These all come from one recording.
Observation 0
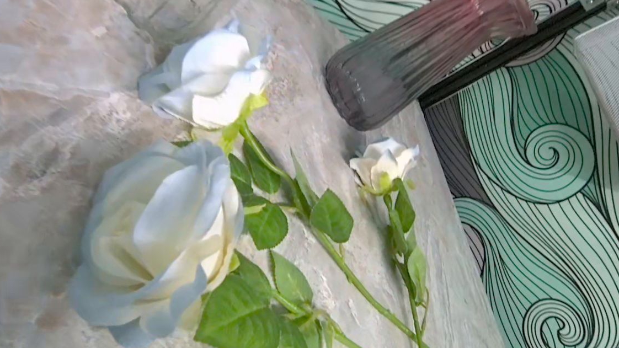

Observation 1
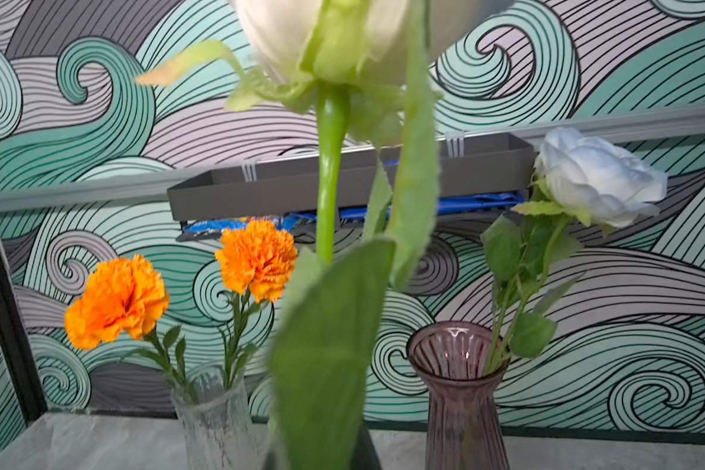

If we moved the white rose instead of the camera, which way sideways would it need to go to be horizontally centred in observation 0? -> Right.
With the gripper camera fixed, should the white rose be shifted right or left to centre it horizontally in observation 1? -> Left.
